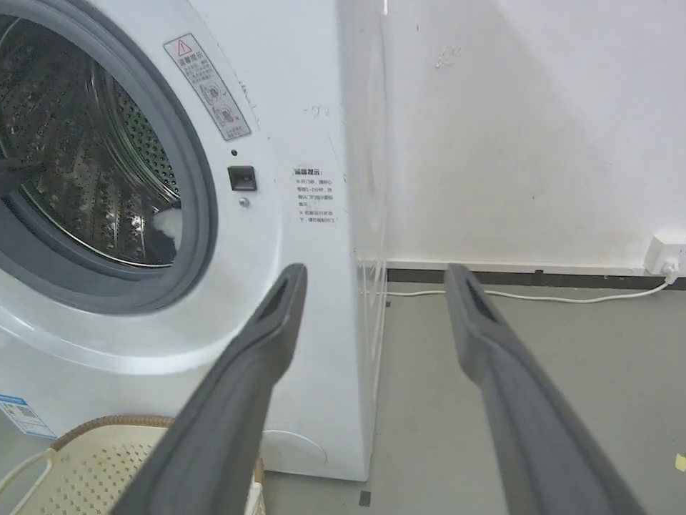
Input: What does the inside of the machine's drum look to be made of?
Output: It looks like shiny perforated metal.
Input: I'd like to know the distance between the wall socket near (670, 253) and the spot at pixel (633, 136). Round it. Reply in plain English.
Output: I get 31 centimetres.
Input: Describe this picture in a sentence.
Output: Two grey gripper fingers reach toward a white front-loading washing machine with its drum open, beside a pale wall and above a cream basket on a grey floor.
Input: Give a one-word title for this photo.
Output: Laundry
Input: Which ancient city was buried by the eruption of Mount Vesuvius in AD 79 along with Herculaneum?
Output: Pompeii
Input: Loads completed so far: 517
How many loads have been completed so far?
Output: 517 loads have been completed so far.
